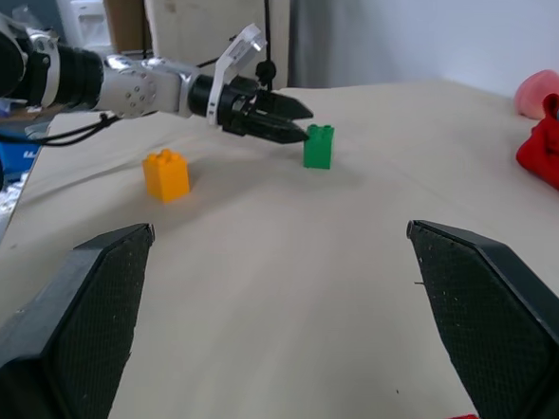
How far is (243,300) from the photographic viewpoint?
0.25m

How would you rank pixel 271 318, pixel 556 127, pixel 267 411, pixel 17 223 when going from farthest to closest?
pixel 556 127, pixel 17 223, pixel 271 318, pixel 267 411

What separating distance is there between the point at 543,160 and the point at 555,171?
23 millimetres

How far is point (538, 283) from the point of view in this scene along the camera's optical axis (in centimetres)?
6.8

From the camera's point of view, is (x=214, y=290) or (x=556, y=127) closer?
(x=214, y=290)

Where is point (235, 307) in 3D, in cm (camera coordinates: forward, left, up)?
(24.4, 2.9, -6.4)

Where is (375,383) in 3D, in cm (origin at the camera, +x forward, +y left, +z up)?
(19.7, -5.0, -9.1)

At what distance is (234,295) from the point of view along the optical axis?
25.3 centimetres

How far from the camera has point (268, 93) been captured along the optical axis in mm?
435

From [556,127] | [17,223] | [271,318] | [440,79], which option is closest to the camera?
[271,318]

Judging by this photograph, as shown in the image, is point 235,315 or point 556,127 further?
point 556,127

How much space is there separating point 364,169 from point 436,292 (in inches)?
13.82

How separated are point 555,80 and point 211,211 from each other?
0.59 meters

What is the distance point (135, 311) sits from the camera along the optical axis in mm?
87

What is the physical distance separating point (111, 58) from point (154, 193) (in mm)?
141

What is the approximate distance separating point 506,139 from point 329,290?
409mm

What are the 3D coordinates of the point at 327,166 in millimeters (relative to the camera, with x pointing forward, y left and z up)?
(425, -54, 49)

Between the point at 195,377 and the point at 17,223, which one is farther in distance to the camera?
the point at 17,223

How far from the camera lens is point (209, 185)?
39.0cm

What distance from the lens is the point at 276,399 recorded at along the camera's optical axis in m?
0.19

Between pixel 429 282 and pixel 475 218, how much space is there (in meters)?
0.29

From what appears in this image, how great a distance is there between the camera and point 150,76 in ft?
1.24

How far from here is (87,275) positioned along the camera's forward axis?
67mm
